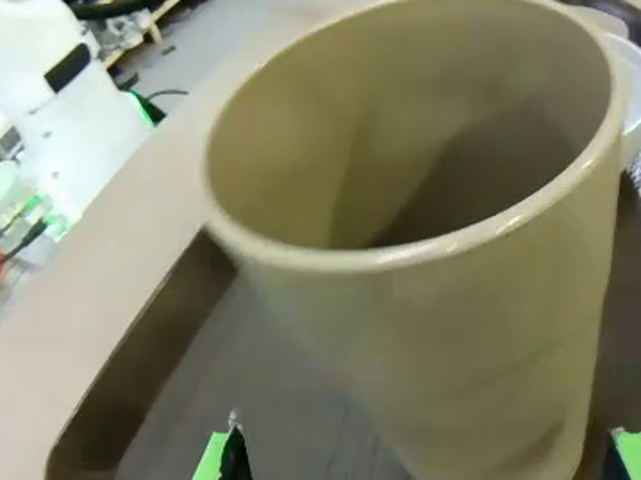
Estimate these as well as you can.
Query: Work out how far point x=152, y=88 is from the camera's viewpoint.
Result: 278.3 centimeters
Query: Can you tell how far point x=554, y=88 is from the camera?
Result: 14.3 centimeters
Query: I want the one farther from the camera, point x=545, y=0 or point x=620, y=405.
Result: point x=620, y=405
Query: Compute the depth of point x=193, y=29 in camera coordinates.
Result: 313.3 centimeters
Query: Give me the range from the camera to point x=11, y=25.
Result: 52.3 centimeters
Query: Give me the range from the camera to point x=456, y=297.
Result: 10.3 centimeters
